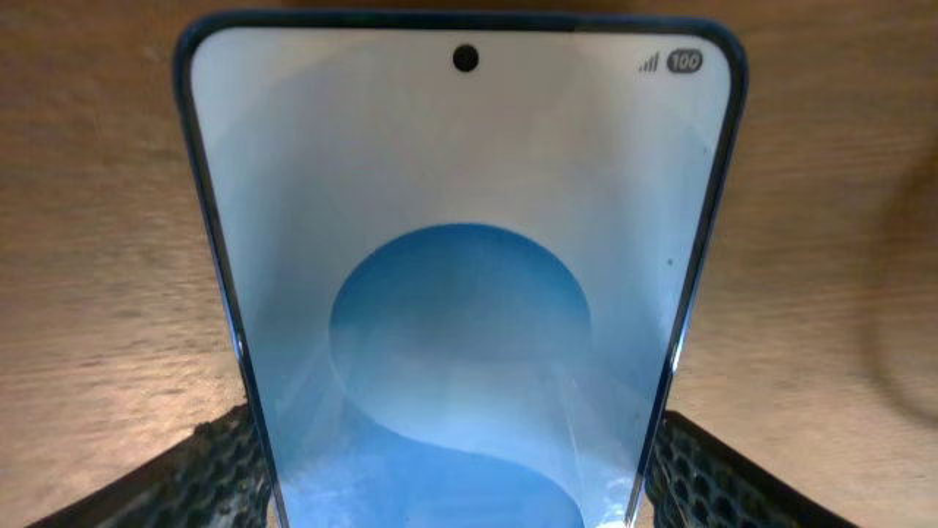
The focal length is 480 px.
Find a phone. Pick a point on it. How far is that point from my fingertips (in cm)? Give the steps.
Where the fingertips would meet: at (465, 433), depth ≈ 9.5 cm
Phone: at (460, 162), depth ≈ 6.8 cm
Ahead = object depth - fingertip depth = 6.8 - 9.5 = -2.7 cm
Right of the fingertips ≈ 0.0 cm
Down from the fingertips ≈ -4.8 cm
Total distance = √(ahead² + right² + down²) = √((-2.7)² + 0.0² + (-4.8)²) = 5.5 cm
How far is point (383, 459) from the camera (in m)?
0.092
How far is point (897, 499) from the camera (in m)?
0.137
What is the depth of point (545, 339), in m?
0.081
